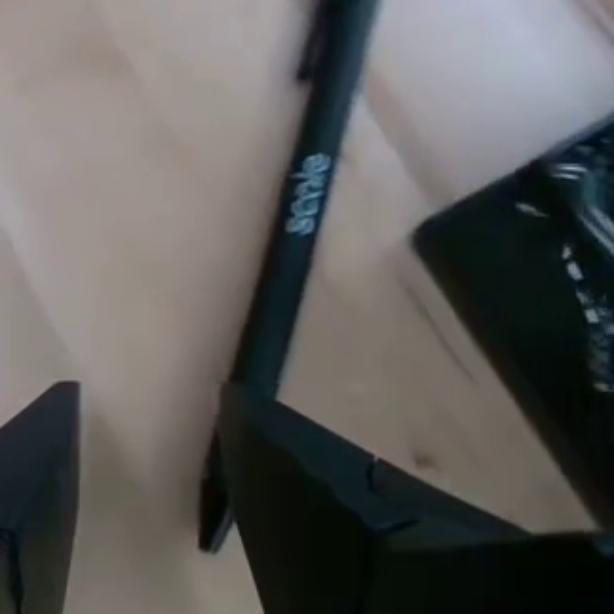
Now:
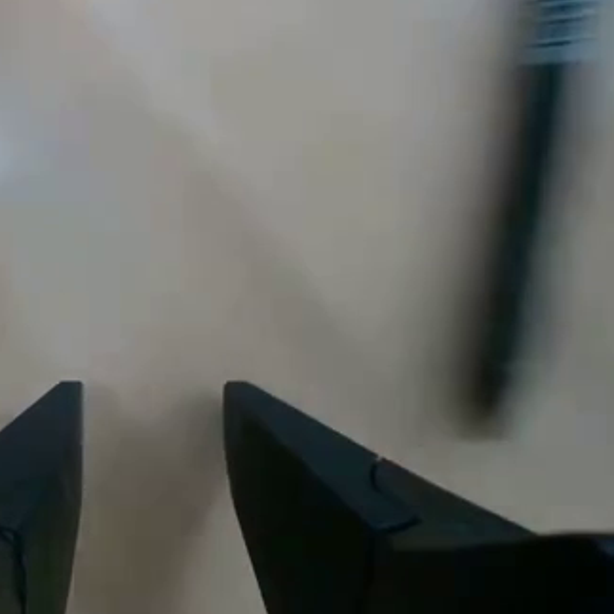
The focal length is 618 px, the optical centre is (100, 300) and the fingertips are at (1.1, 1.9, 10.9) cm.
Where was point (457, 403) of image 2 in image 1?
[192, 514]
